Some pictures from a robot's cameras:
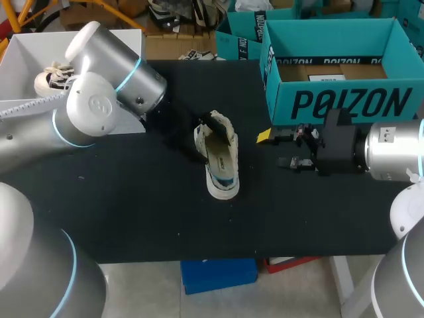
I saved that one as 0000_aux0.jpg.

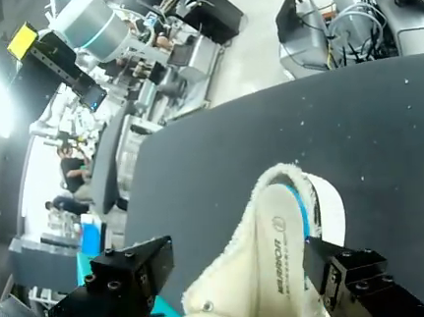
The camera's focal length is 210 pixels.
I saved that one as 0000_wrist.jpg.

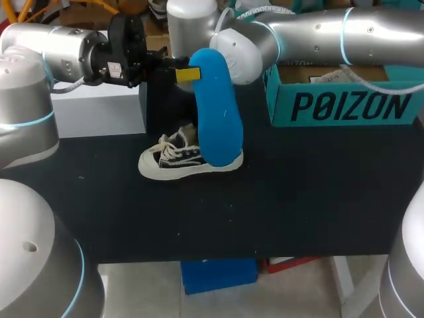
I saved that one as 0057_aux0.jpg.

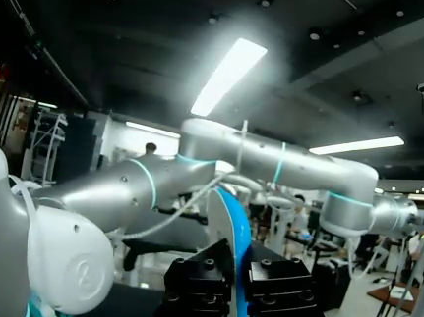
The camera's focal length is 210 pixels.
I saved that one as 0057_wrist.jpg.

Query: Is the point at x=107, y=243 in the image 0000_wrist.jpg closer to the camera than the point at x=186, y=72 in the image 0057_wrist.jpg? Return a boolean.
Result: True
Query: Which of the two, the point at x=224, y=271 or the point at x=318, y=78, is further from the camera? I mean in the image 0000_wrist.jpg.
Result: point at x=318, y=78
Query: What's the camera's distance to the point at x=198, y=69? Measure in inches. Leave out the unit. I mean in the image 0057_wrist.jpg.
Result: 121.2
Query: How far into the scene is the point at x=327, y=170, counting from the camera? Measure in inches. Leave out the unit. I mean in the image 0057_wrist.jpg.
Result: 16.2
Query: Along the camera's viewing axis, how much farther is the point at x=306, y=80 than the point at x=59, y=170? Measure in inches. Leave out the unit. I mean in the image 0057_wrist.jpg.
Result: 32.7
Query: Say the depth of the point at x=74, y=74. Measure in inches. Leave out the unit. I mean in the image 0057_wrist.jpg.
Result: 141.7
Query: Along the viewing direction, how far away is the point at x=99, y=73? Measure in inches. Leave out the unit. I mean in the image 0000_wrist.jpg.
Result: 122.2
